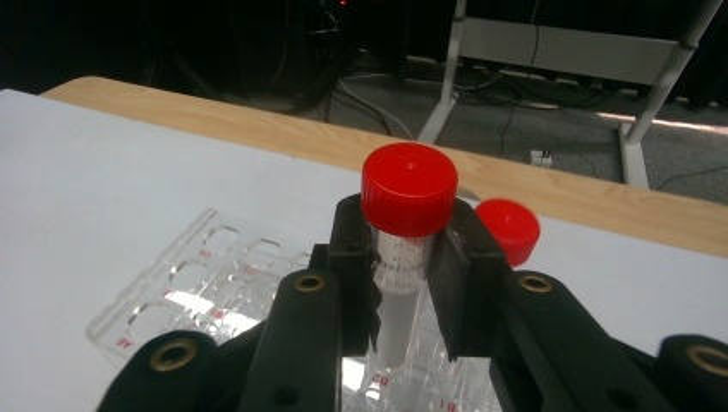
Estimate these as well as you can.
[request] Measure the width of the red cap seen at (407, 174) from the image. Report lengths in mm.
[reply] 17mm
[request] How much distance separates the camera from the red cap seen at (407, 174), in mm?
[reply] 68mm
